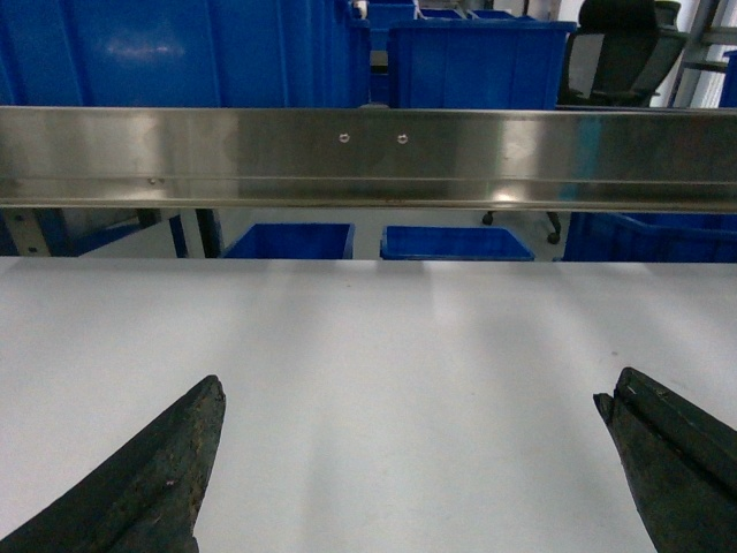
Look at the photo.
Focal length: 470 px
Which is closest to the camera between the surface at [146, 365] and the surface at [519, 288]?
surface at [146, 365]
depth of the surface at [68, 89]
I need it in cm. Roughly is fine.
44
If you measured from the camera, would the surface at [309, 45] or the surface at [84, 406] be closer?
surface at [84, 406]
For this image, determine the depth of the surface at [164, 378]. I need it in cm. Roughly is fine.
39
